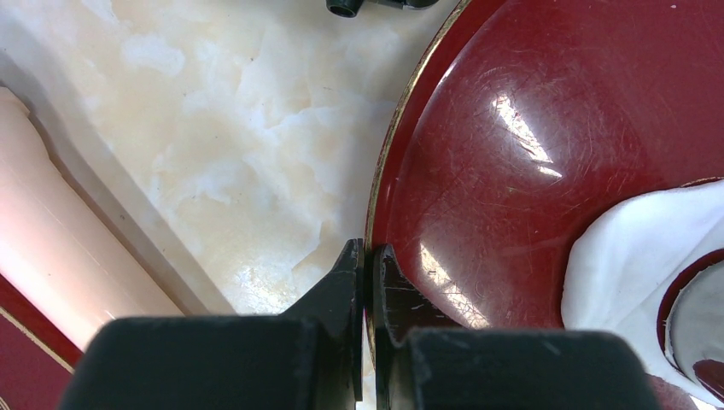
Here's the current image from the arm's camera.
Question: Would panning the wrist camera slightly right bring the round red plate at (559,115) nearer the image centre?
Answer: Yes.

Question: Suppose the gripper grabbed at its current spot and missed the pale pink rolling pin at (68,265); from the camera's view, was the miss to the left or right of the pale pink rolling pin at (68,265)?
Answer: Right.

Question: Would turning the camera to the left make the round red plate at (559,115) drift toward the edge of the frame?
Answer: Yes.

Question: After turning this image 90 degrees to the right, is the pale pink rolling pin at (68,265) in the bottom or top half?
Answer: Top.

